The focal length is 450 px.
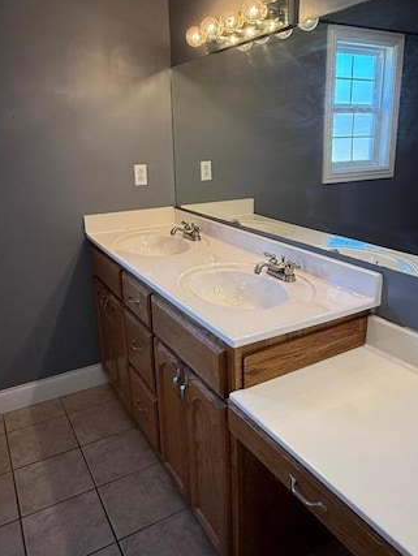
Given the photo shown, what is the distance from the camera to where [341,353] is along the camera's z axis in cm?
136

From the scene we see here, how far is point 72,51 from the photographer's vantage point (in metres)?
2.11

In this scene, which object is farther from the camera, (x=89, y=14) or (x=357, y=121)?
(x=89, y=14)

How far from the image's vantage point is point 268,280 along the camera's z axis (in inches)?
62.3

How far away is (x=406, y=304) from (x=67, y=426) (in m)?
1.75

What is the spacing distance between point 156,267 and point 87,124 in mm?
970

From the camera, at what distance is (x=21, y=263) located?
2266mm

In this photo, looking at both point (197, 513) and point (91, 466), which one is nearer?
point (197, 513)

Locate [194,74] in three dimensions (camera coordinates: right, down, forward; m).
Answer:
(-0.07, -1.02, 2.18)

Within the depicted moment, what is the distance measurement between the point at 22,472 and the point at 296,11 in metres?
2.14

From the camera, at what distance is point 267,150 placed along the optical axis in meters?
1.85

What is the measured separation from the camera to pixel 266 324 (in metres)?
1.21

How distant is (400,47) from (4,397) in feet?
7.72

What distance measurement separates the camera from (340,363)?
4.28 feet

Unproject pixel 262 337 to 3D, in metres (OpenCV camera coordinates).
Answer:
(0.14, 0.15, 1.17)

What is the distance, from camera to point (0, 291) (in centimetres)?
226

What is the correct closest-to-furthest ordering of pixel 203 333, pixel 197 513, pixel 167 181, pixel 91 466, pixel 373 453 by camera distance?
pixel 373 453 < pixel 203 333 < pixel 197 513 < pixel 91 466 < pixel 167 181

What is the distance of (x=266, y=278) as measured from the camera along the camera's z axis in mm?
1596

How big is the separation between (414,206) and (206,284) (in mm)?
769

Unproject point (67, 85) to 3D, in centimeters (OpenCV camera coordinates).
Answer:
(-68, -94, 214)

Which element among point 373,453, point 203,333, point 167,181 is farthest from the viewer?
point 167,181

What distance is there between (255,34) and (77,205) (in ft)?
3.97

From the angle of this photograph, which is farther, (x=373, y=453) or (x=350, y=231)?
(x=350, y=231)
